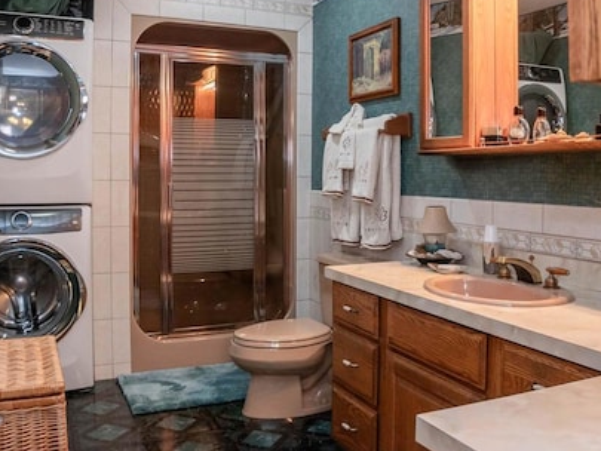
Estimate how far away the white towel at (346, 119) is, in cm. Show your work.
Endpoints: (329, 133), (359, 103)
True size ≈ 22.0 cm
Size in pixels = √((359 − 329)² + (133 − 103)²) = 42 px
Focal length ≈ 620 px
Depth = focal length × true size ÷ size in pixels = 620 × 22.0 ÷ 42 = 324.8 cm
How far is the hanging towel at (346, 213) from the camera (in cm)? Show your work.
Endpoints: (348, 189), (347, 244)
True size ≈ 28.8 cm
Size in pixels = √((348 − 347)² + (244 − 189)²) = 55 px
Depth = focal length × true size ÷ size in pixels = 620 × 28.8 ÷ 55 = 324.7 cm
